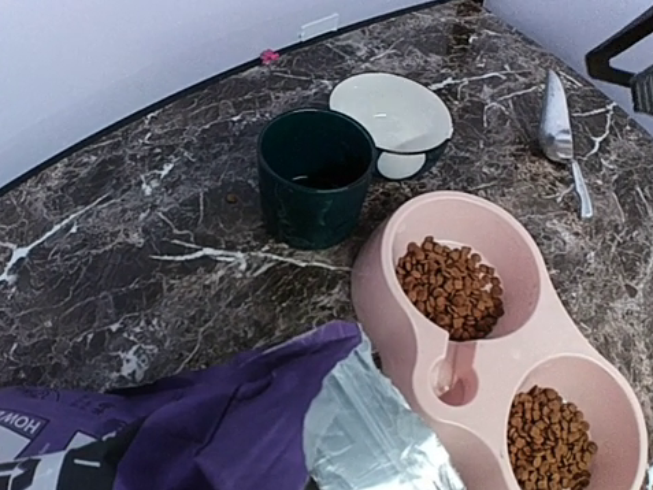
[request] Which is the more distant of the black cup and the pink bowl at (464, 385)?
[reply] The black cup.
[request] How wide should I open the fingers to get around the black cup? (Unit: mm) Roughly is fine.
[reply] 80 millimeters.
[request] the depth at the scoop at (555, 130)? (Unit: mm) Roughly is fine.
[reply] 409 millimeters.
